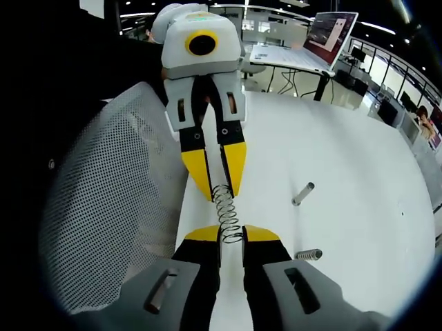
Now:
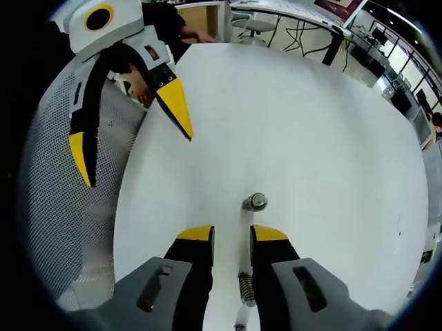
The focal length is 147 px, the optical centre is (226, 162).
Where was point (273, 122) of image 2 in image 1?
[291, 151]
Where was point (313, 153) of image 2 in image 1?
[320, 168]
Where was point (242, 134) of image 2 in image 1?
[273, 161]
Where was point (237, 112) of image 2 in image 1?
[266, 147]
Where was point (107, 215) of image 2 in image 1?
[162, 233]
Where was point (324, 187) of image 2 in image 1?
[332, 188]
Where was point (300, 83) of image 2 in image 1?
[301, 121]
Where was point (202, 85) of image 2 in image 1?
hidden
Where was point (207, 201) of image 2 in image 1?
[261, 206]
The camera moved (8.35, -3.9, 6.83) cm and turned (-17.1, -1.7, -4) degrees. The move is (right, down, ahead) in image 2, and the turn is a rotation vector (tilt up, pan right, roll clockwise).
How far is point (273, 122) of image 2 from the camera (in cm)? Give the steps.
In image 1: (291, 151)
Lens distortion: too large to triangulate
Depth by eye: about 20.7 cm
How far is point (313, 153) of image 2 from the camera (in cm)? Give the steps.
In image 1: (320, 168)
Lens distortion: too large to triangulate
Depth by eye: about 18.9 cm
